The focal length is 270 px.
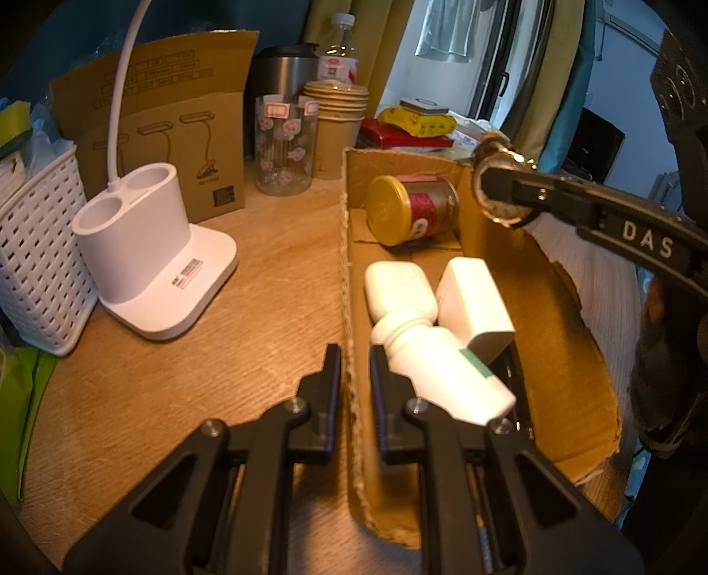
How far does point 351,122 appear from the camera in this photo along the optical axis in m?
0.26

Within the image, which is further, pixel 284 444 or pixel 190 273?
pixel 190 273

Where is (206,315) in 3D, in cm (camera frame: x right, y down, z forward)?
(-9.6, 1.9, 16.0)

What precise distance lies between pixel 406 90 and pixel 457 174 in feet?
8.20

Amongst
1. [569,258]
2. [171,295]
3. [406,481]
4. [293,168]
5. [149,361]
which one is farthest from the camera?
[569,258]

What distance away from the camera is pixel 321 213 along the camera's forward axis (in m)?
0.26

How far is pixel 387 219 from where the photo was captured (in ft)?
0.67

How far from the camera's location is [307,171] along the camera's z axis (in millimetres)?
270

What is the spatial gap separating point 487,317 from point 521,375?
5.4 cm

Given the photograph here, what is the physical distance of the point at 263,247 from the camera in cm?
21.2

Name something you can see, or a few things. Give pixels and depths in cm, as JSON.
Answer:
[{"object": "open cardboard box", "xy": [552, 319], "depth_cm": 12.6}, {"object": "yellow-lidded tin", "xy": [411, 207], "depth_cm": 18.7}, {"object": "flat white container", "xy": [398, 288], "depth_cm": 16.7}, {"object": "lamp carton", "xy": [176, 132], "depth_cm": 15.6}, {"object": "white bottle", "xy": [442, 367], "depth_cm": 10.7}, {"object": "white carton", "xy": [473, 301], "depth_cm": 13.2}]

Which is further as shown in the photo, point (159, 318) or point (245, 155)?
point (245, 155)

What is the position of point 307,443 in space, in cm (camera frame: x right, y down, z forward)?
(-1.3, 4.4, 6.6)

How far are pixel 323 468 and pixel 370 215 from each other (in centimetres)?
19.0

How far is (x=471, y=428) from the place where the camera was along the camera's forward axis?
0.232 ft

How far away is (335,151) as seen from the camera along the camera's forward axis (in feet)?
0.93

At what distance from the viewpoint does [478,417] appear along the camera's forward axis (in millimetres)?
88

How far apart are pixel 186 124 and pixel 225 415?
0.21 m
